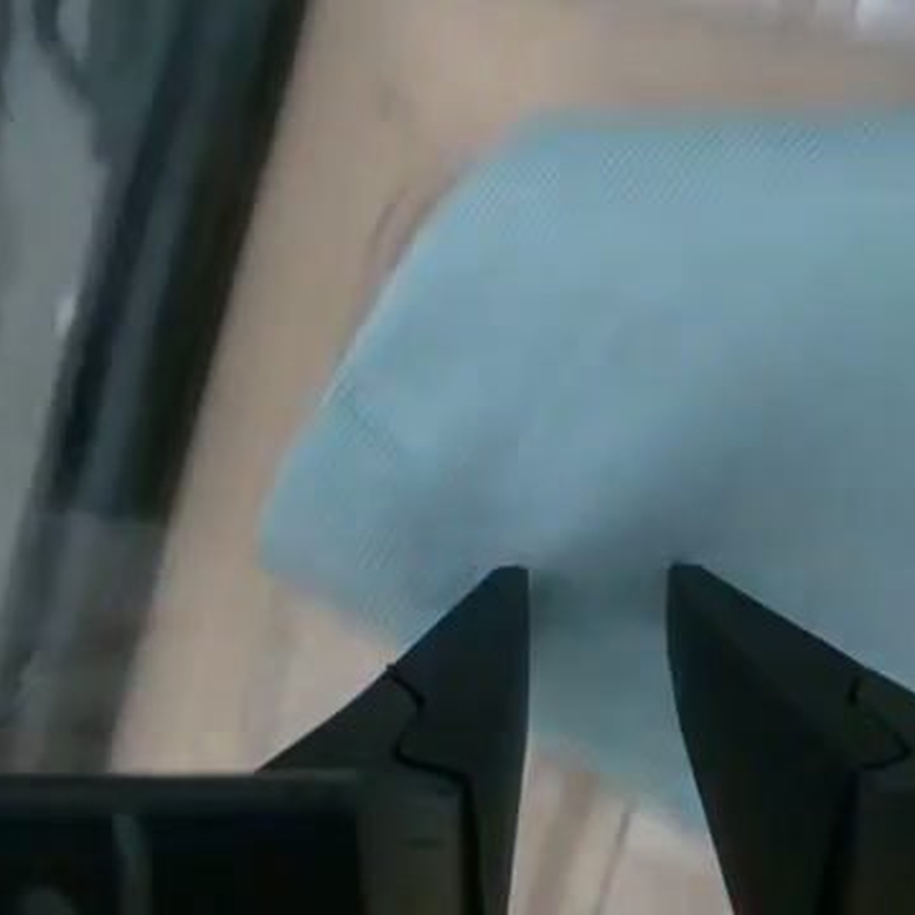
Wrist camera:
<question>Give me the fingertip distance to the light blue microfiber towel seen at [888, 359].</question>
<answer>about 5.1 cm</answer>
